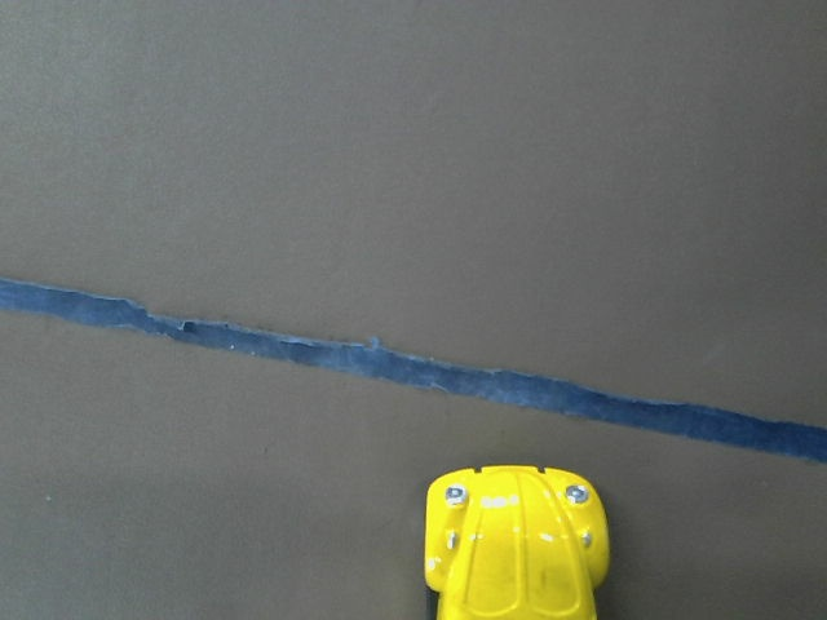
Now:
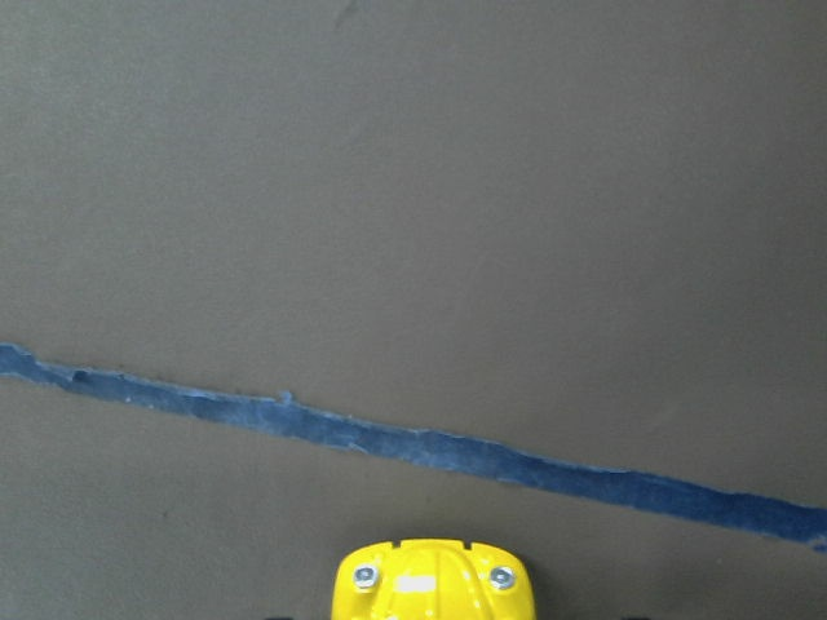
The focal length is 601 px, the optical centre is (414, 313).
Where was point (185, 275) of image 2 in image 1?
[281, 234]
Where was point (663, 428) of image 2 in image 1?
[713, 365]
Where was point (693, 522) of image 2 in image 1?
[741, 449]
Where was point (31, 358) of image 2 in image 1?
[144, 311]
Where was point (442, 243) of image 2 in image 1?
[512, 202]
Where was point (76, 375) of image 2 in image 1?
[186, 325]
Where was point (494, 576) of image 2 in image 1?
[569, 493]
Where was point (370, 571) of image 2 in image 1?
[459, 490]
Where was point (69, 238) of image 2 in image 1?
[175, 202]
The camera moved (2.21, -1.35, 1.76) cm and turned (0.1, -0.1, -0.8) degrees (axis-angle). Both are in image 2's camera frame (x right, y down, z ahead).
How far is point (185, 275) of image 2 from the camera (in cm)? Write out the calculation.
Match in image 1: (281, 234)
Lens distortion: small
With the camera's turn undone = (281, 234) rotated by (-0.1, 0.1, 0.8) degrees = (283, 233)
Disparity in x = 283 − 185 = 98 px
Pixels from centre = 283 − 414 = -131 px
Depth = (focal length × move right − pixels from centre × move ahead) / disparity = (601 × 2.21 − (-131) × 1.76) / 98 = (1328.21 − (-230.56)) / 98 = 1558.77 / 98 = 15.9 cm
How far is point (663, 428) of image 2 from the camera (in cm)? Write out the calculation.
Match in image 1: (713, 365)
Lens distortion: small
With the camera's turn undone = (713, 365) rotated by (-0.1, 0.1, 0.8) degrees = (714, 370)
Disparity in y = 370 − 428 = -58 px
Pixels from centre = 370 − 313 = 57 px
Depth = (focal length × move down − pixels from centre × move ahead) / disparity = (601 × (-1.35) − 57 × 1.76) / (-58) = (-811.35 − 100.32) / (-58) = -911.67 / (-58) = 15.7 cm
